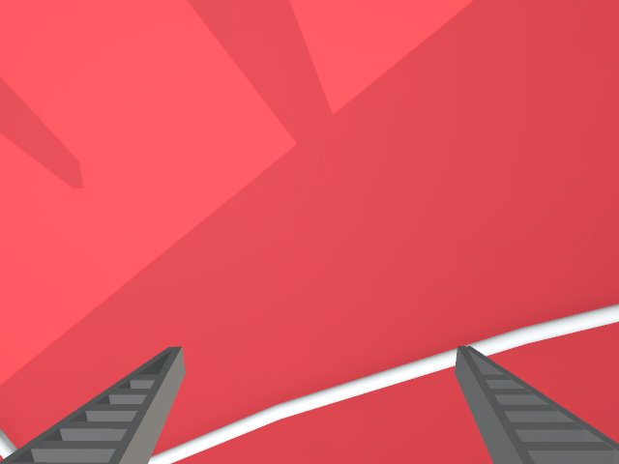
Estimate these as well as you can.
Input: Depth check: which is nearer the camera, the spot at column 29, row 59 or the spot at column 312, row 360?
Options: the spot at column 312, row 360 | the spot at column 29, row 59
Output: the spot at column 29, row 59
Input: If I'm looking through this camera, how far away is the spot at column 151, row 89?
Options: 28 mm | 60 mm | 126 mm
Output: 126 mm
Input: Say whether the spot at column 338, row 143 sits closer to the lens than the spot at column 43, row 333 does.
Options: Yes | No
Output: Yes
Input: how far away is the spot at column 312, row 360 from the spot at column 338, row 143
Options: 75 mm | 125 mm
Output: 75 mm
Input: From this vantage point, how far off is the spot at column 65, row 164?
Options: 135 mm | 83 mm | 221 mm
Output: 135 mm
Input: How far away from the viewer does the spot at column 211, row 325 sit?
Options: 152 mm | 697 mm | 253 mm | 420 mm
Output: 152 mm
